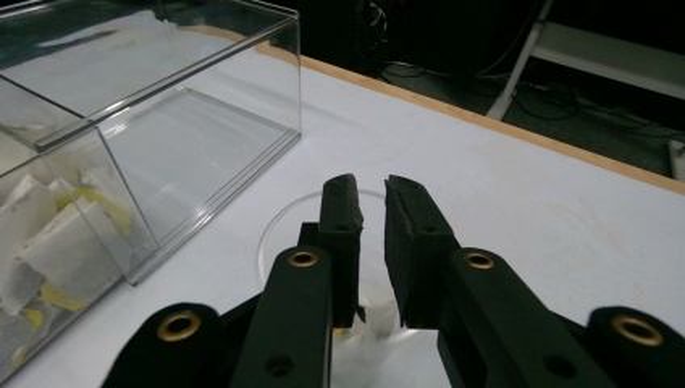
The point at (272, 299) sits 6.1 cm from the camera.
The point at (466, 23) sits 152.4 cm from the camera.
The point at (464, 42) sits 156.5 cm from the camera.
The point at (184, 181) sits 21.9 cm from the camera.
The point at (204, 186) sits 23.8 cm from the camera.
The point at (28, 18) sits 23.6 cm from the camera.
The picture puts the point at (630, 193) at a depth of 31.1 cm.
